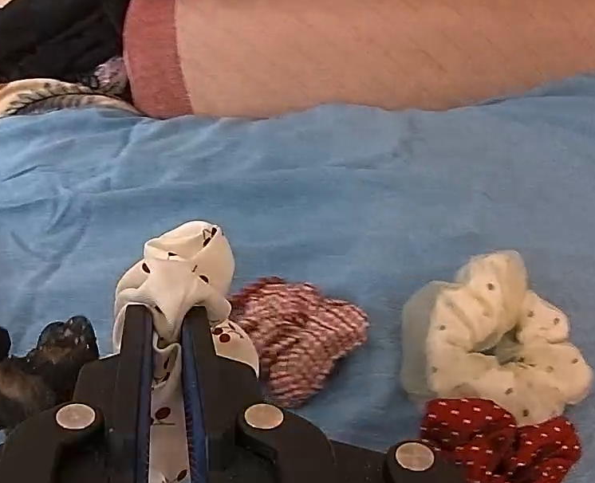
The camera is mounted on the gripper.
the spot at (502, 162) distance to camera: 45.0 cm
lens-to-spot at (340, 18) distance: 56.3 cm
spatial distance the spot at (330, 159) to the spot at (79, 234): 25.5 cm
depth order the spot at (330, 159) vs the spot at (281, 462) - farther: the spot at (330, 159)
